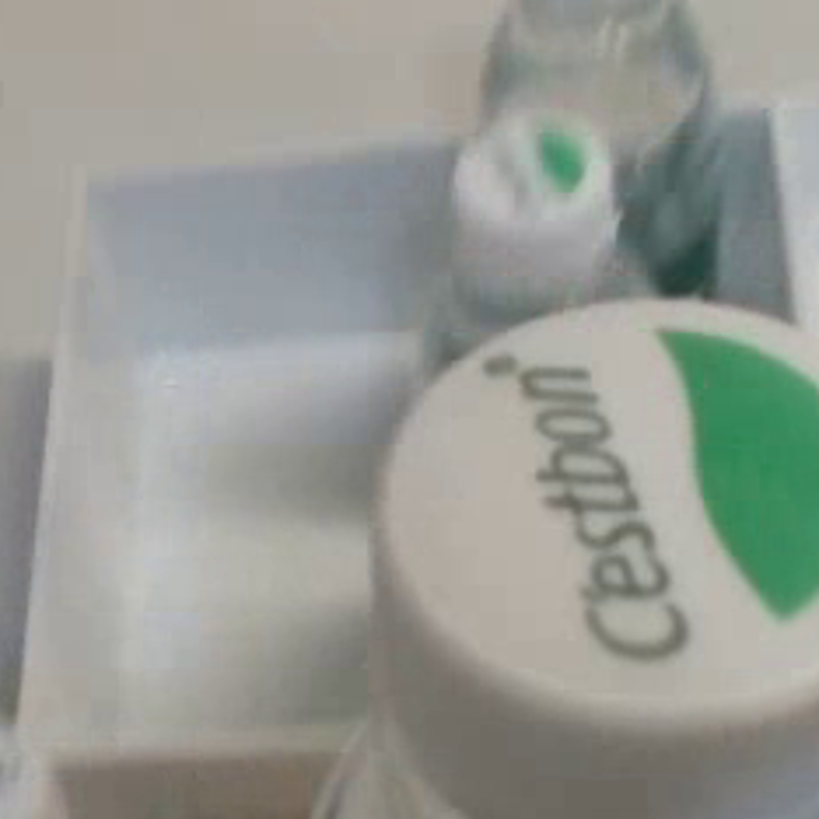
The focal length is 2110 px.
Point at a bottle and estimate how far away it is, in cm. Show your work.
Position in the image: (600, 40)
Endpoints: (488, 71), (708, 71)
Span in pixels = 708 - 488 = 220 px
Real span ≈ 5.1 cm
Distance from the camera = focal length · real span / span in pixels = 2110 · 5.1 / 220 = 48.9 cm
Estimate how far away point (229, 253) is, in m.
0.622
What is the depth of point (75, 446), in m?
0.565
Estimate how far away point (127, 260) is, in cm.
62.4
